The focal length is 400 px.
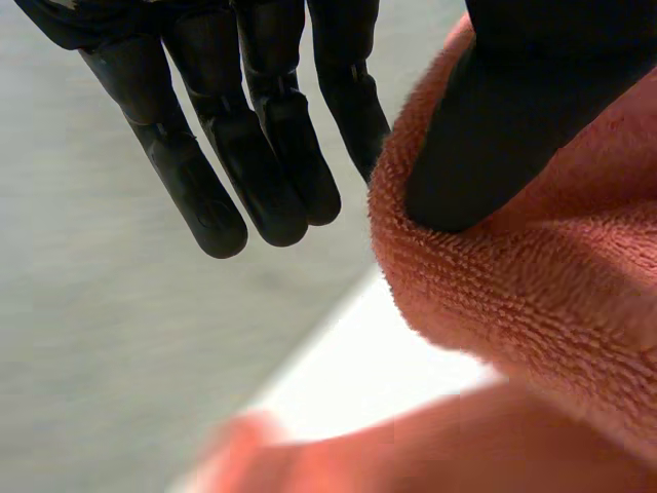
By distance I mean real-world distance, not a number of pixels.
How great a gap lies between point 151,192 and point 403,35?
0.514m

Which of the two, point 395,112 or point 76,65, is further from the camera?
point 395,112

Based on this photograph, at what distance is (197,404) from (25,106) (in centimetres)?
42.3

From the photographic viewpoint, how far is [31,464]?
447 millimetres

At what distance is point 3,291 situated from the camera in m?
0.453

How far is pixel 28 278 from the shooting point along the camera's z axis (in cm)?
46.4

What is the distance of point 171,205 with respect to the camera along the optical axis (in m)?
0.533

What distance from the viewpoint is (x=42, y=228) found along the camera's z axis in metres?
0.474

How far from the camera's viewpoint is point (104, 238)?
0.498 metres

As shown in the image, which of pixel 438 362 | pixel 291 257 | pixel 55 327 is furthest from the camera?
pixel 291 257

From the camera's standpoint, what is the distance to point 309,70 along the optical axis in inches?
24.99

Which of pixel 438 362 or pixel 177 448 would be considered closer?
pixel 438 362

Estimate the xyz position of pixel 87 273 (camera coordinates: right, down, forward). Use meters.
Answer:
(-0.294, 0.029, 0.487)

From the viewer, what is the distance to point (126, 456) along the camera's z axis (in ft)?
1.582

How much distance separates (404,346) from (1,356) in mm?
444

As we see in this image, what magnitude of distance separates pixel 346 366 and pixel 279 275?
0.214 metres

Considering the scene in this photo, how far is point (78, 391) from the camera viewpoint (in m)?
0.471

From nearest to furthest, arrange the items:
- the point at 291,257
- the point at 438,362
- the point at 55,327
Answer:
the point at 438,362 < the point at 55,327 < the point at 291,257

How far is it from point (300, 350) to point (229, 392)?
10.9 centimetres

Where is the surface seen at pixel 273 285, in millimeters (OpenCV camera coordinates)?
(-80, 50, 575)

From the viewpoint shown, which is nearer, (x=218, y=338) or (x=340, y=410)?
(x=340, y=410)

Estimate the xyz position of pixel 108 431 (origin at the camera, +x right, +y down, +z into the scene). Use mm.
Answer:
(-265, 218, 478)

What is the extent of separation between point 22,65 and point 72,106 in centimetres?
6.9
